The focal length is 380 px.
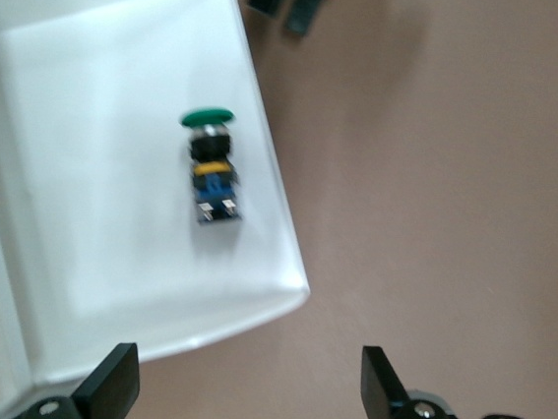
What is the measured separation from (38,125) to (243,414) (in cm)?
31.2

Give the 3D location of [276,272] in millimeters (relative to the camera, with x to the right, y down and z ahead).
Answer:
(-2, 49, 296)

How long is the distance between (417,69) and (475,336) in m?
0.260

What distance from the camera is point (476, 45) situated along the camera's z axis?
1.187 ft

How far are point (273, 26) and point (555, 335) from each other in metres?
0.399

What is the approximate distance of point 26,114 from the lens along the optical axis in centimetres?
29.4

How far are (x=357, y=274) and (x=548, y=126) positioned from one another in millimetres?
229

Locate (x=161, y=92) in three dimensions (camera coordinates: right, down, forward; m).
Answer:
(-0.090, -0.090, 0.294)

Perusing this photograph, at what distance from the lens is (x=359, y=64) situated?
14.37 inches

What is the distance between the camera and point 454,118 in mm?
361

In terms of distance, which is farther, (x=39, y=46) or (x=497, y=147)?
(x=497, y=147)

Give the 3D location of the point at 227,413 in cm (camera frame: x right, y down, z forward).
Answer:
(-5.0, 19.8, 36.3)

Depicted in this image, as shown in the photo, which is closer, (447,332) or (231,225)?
(231,225)

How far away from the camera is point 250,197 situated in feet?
0.964

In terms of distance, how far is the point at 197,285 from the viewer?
0.293 metres

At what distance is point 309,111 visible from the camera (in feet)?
1.200

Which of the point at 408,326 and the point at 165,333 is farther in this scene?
the point at 408,326

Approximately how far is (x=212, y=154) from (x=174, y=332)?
0.135 m

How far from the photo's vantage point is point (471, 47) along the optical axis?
0.362 m

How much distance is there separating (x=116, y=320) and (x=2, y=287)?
86 millimetres

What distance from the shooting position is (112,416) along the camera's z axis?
12.5cm
